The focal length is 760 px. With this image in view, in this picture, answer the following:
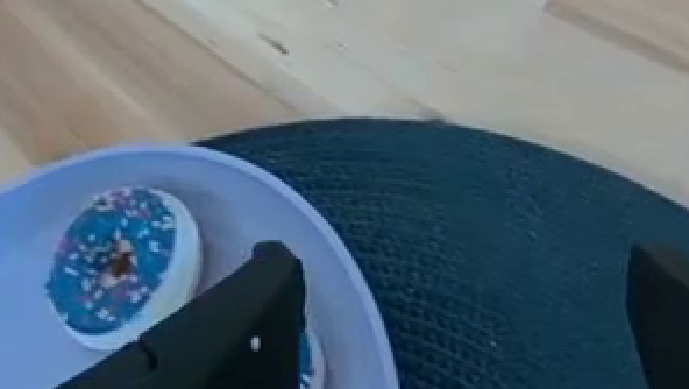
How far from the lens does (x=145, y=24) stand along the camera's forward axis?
1.023 ft

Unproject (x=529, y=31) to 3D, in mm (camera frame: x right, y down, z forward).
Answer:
(61, -53, 241)

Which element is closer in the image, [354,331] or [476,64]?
[354,331]

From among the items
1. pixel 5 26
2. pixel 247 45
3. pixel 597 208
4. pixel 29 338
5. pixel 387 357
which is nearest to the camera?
pixel 387 357

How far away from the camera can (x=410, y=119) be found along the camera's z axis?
238 millimetres

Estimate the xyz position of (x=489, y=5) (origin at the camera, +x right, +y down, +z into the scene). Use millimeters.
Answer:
(50, -64, 252)

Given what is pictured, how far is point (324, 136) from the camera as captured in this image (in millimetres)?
247

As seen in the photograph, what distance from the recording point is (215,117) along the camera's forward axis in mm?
274

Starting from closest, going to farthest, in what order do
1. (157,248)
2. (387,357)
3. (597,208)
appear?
(387,357), (597,208), (157,248)

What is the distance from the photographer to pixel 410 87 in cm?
24.8

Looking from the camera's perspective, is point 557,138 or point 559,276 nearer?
point 559,276

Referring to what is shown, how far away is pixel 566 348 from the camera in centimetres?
19.0

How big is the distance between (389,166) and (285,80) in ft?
0.196

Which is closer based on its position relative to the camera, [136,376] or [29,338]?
[136,376]

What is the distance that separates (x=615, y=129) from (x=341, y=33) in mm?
105

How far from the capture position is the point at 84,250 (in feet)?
0.769

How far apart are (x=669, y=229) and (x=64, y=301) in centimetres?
17.1

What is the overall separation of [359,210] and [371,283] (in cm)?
2.4

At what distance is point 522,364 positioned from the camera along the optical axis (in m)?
0.193

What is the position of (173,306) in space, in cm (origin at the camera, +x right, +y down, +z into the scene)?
(-4.8, 3.1, 22.0)

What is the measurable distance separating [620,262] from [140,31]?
21.0 centimetres

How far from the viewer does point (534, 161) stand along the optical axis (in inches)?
8.49

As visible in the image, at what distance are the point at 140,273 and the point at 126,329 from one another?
0.052ft
